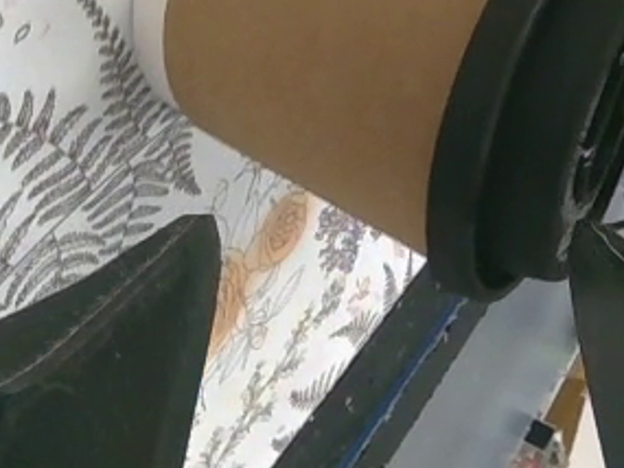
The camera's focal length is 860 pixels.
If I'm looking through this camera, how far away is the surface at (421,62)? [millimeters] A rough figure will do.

approximately 150 millimeters

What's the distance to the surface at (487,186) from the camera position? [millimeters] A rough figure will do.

approximately 151 millimeters

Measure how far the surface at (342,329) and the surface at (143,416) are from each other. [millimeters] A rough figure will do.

approximately 260 millimeters

